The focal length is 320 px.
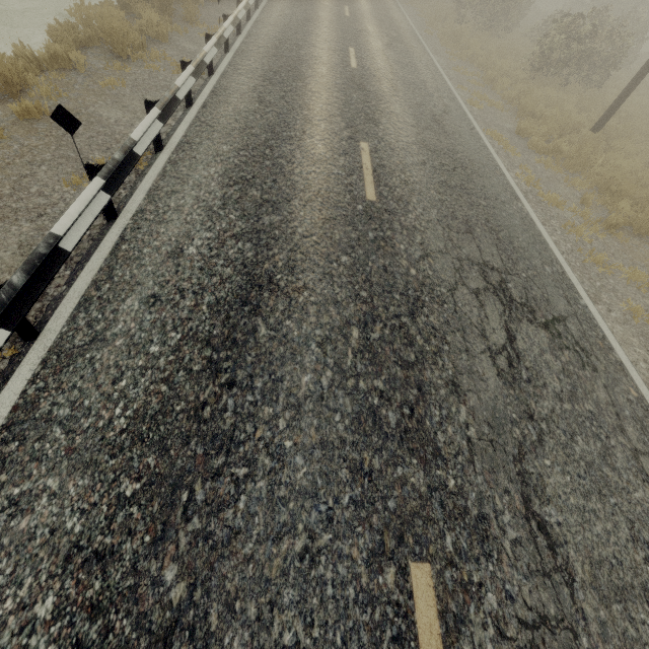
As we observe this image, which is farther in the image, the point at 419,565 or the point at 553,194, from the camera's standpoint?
the point at 553,194

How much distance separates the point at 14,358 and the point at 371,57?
44.2 ft

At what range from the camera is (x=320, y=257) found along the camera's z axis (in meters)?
4.60

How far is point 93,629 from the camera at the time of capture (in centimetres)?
210

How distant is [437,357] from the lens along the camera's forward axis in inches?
154

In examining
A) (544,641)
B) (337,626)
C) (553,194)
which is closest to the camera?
(337,626)

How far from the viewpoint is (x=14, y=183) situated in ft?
15.5

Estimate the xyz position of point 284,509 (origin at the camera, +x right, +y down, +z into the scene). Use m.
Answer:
(-0.33, 1.52, 2.66)

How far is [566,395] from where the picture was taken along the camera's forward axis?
3.98m

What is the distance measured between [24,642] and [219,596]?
3.81 feet

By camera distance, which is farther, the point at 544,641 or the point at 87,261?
the point at 87,261

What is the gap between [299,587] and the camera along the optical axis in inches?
93.8

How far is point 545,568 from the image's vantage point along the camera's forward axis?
109 inches

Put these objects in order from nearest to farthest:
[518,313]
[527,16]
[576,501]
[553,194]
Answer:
[576,501] < [518,313] < [553,194] < [527,16]

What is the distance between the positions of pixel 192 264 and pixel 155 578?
320 centimetres

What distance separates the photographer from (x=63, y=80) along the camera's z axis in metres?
6.84

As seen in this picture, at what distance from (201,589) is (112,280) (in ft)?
10.7

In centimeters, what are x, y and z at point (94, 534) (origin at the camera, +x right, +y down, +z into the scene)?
(-169, 155, 238)

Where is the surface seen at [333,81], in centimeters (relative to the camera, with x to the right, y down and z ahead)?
(24, -679, 908)

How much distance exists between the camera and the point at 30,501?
245 cm

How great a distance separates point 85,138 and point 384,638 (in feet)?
26.2

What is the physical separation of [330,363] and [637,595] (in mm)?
3344

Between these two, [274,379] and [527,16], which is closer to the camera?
[274,379]
